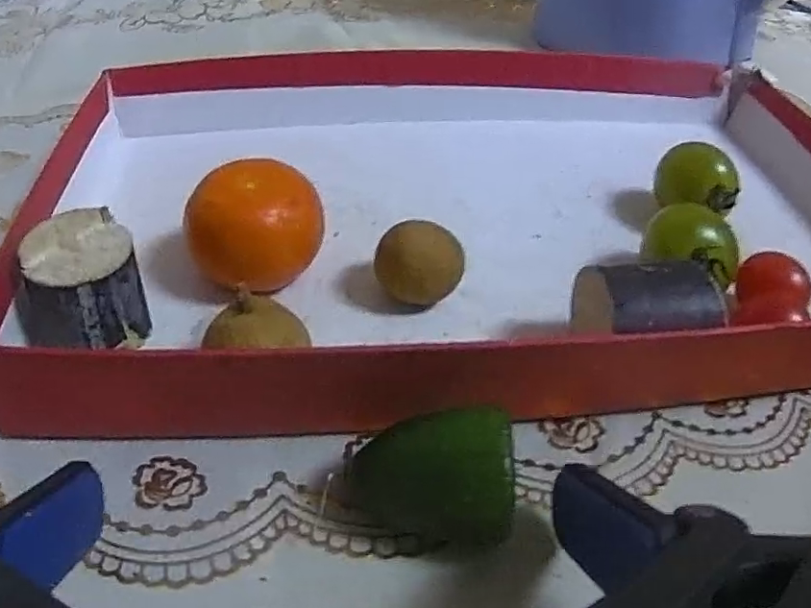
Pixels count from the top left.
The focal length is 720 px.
Is it wrong to say the orange at <256, 215> isn't to the left of the small yellow fruit at <422, 263>?
[a] no
[b] yes

[b] yes

After rotating the image 360 degrees, is the small yellow fruit at <422, 263> on the left or right of the orange at <256, 215>?
[a] left
[b] right

[b] right

